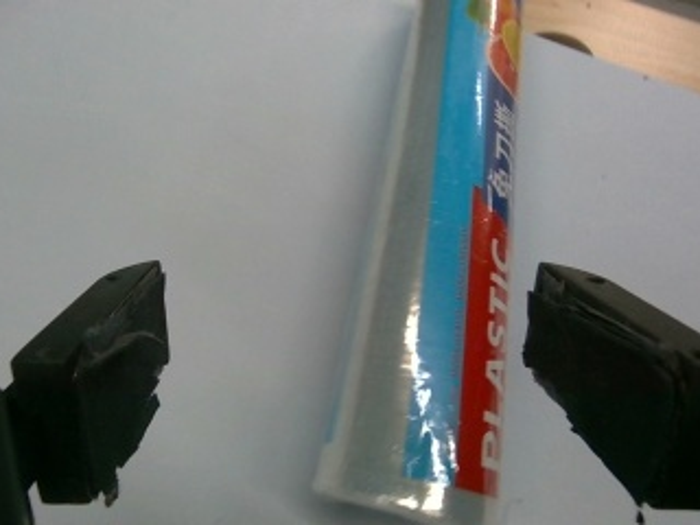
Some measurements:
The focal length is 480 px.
Give me the depth of point 300,101. Tell me briefly.
Somewhere near 0.290 meters.

Tell which is farther away: the box seen at 438,329 or point 200,62. Answer in a sentence.
That would be point 200,62.

Give the 3D distance separating point 434,97 and point 92,259. Tell me briefly.
Looks like 0.190 meters.

Camera-to-point 694,215 range? Tell me briefly.
Roughly 0.273 meters.

Please tell me the depth of point 224,219 as seen from the camera. Tell me briefly.
Close to 0.248 meters.

Please compare point 434,97 and point 469,246 and say which is nearer to the camera. Tell me briefly.
Should be point 469,246.

Depth reading at point 92,259? Answer in a sentence.
I'd estimate 0.231 meters.

